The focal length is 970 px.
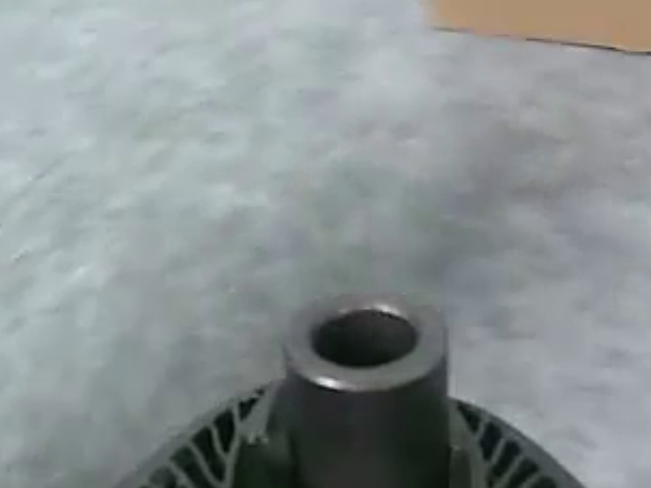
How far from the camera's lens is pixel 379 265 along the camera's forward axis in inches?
10.98

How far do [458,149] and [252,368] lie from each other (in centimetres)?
9.2

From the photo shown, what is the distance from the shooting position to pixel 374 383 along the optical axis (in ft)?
0.374

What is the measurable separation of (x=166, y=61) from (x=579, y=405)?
0.184 metres

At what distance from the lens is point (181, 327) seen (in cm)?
28.0

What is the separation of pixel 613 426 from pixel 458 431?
12.9 cm

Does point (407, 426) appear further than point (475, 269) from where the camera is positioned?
No

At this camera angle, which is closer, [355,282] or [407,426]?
[407,426]

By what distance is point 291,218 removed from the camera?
29.3 centimetres

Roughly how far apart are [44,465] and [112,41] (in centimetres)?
15.4

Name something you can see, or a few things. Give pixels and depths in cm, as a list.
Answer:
- dark hollow sleeve [368,454]: 11.7 cm

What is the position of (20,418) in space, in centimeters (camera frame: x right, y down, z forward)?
(-8.2, 4.7, 27.4)

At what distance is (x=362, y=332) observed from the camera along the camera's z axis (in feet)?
0.429

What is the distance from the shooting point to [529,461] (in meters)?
0.114

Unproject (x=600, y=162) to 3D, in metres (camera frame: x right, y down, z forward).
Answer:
(0.082, -0.025, 0.283)

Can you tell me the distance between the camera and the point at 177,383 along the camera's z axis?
10.66 inches

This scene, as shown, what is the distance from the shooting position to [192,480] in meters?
0.113

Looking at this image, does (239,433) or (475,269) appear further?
(475,269)
